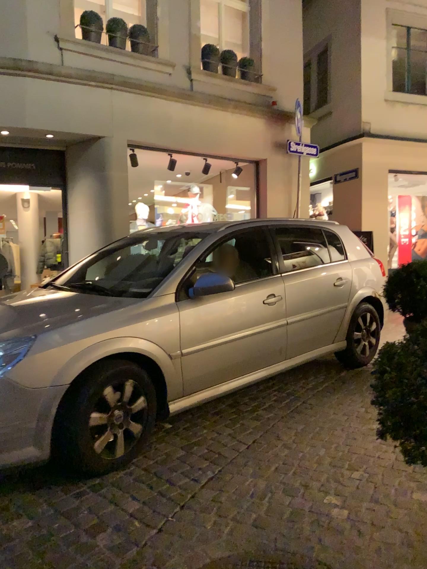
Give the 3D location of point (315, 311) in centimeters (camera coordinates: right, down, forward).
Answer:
(86, 27, 394)

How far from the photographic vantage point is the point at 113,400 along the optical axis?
262 cm

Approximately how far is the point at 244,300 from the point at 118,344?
3.46ft

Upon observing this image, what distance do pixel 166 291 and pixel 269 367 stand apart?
1.13 m

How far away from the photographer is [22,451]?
234 cm

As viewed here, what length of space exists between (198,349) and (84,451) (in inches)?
36.6

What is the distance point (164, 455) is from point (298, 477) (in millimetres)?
788

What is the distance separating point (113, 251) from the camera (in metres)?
3.94

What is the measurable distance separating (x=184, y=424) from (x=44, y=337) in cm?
124

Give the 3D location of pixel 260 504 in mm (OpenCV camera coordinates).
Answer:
(226, 1077, 2244)

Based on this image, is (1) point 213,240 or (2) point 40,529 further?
(1) point 213,240

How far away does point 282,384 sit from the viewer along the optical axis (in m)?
4.04

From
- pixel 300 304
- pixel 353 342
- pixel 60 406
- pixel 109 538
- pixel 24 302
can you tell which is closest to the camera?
pixel 109 538

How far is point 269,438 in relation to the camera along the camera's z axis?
3.00 metres

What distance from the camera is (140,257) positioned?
11.5ft

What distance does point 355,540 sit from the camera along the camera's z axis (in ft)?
6.43

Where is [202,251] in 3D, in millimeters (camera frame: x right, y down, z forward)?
(-70, -186, 3238)

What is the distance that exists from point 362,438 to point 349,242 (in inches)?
95.1

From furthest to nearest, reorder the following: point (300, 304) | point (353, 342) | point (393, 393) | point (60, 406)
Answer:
point (353, 342)
point (300, 304)
point (60, 406)
point (393, 393)

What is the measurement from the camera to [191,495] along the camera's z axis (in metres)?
2.34

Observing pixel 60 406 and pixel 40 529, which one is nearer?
pixel 40 529

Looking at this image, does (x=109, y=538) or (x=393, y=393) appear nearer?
(x=393, y=393)

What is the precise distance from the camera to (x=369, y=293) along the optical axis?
442cm
